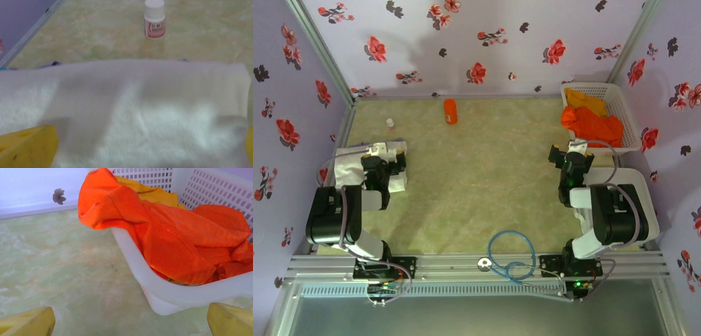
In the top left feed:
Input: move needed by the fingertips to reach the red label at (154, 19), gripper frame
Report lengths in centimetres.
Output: 0cm to the right, then 0cm up, then 17cm forward
